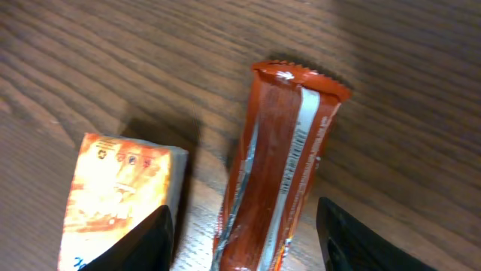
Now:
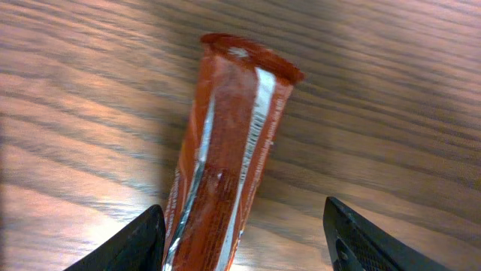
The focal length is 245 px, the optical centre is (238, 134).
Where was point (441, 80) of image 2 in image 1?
out of view
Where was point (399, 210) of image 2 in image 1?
out of view
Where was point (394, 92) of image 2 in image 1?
out of view
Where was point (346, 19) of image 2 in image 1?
out of view
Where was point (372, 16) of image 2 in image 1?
out of view
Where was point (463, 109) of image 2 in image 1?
out of view
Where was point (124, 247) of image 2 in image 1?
on the gripper
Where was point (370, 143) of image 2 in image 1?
out of view
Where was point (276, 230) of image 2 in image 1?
out of view
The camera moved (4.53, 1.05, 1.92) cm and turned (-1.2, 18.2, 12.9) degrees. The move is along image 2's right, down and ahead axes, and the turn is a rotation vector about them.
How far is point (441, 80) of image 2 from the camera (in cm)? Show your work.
Match in image 1: out of view, so can't triangulate
Estimated depth ≈ 14.2 cm
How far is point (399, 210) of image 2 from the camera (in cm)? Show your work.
Match in image 1: out of view, so can't triangulate
Estimated depth ≈ 13.4 cm
